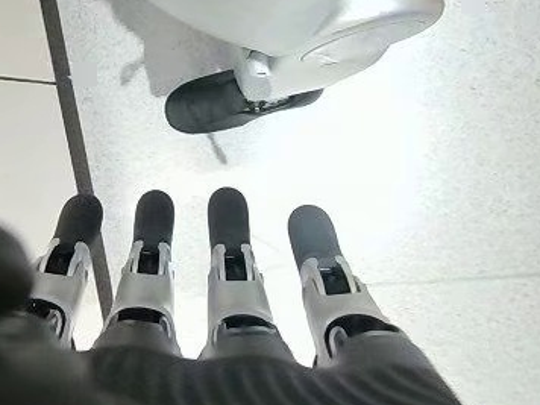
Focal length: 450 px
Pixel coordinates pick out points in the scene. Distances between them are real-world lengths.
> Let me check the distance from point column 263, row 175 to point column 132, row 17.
around 24.8 cm
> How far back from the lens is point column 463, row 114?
around 55.1 cm
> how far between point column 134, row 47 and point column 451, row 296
around 47.4 cm
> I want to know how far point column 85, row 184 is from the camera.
around 54.0 cm
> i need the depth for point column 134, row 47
around 53.1 cm
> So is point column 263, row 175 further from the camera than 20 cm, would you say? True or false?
true
